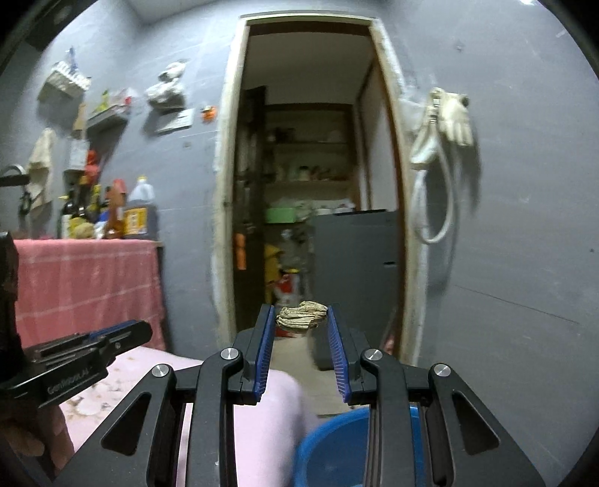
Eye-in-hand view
est. distance the wadded beige paper scrap at pixel (301, 318) to the surface at (315, 260): 1.01 m.
Euclidean distance the surface at (382, 296) to the surface at (373, 195): 0.94 m.
depth reading for the surface at (296, 64): 1.42 m.
lens-to-wadded beige paper scrap at pixel (301, 318) distance: 0.12 m.
the surface at (387, 202) distance from viewpoint: 1.46 m.
distance between the surface at (333, 448) and the surface at (286, 398): 0.16 m.
viewer distance to the surface at (373, 195): 1.79 m.
the surface at (296, 64)–the surface at (387, 202) distance: 1.28 m.
